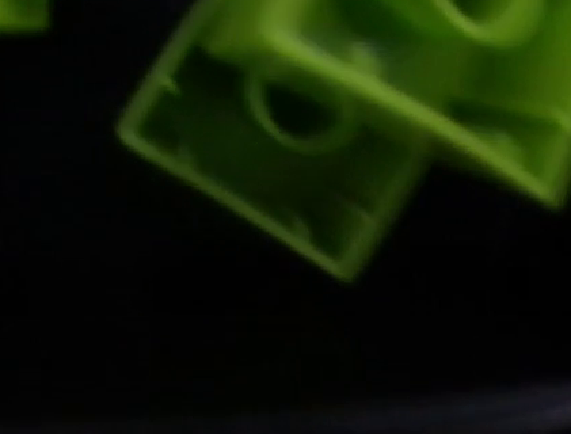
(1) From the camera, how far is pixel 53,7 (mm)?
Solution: 74 mm
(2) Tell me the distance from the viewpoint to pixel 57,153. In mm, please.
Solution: 79 mm
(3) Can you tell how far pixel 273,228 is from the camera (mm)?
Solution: 64 mm
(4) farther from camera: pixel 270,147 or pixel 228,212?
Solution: pixel 228,212
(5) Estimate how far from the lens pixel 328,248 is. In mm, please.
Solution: 67 mm
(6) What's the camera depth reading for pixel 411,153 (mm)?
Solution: 66 mm
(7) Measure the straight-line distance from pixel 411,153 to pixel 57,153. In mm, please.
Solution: 50 mm
